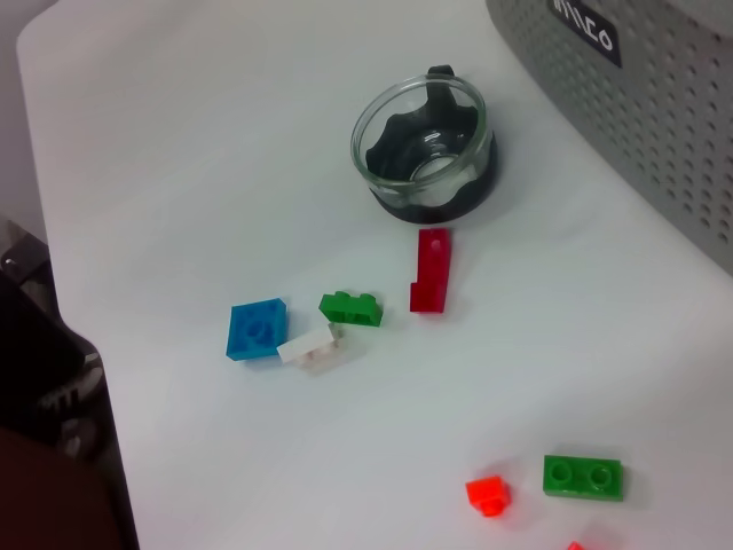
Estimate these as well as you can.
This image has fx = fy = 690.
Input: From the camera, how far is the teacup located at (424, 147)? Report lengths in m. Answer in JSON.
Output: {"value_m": 0.410}
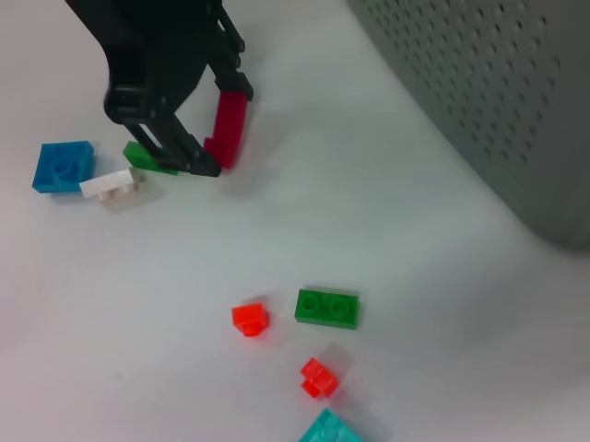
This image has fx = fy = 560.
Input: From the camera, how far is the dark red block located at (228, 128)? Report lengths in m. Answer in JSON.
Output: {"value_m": 0.343}
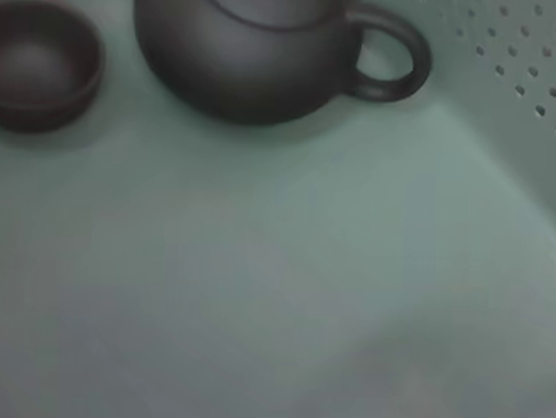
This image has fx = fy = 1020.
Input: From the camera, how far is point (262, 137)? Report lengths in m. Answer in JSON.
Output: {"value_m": 0.352}
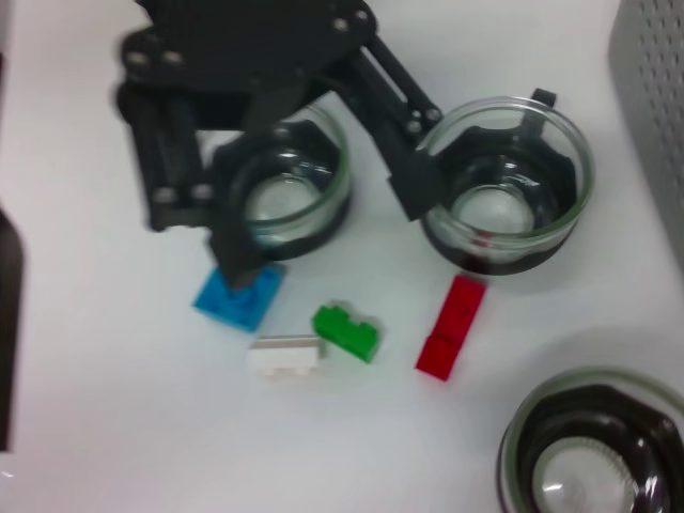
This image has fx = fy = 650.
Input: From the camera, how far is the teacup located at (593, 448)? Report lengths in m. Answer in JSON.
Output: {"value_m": 0.272}
